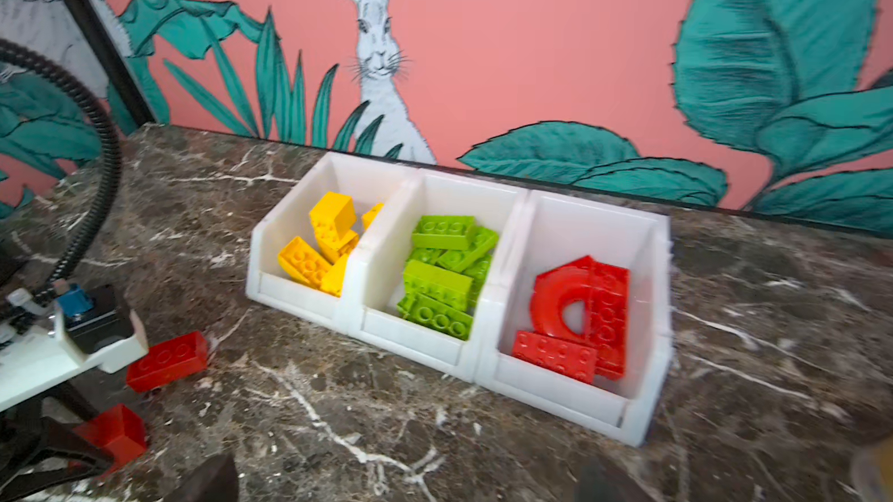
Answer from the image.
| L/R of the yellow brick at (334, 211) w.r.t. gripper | Left. |
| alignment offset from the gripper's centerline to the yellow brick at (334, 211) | 7.7 cm to the left and 5.9 cm down. |
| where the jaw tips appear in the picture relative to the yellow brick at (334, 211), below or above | Below. |
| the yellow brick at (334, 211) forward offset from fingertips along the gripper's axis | 32.2 cm. |
